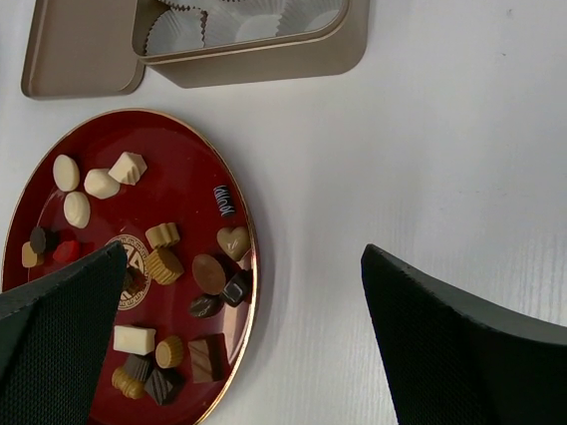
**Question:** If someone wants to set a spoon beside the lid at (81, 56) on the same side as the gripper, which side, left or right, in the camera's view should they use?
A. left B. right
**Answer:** B

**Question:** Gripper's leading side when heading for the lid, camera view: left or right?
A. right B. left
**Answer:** B

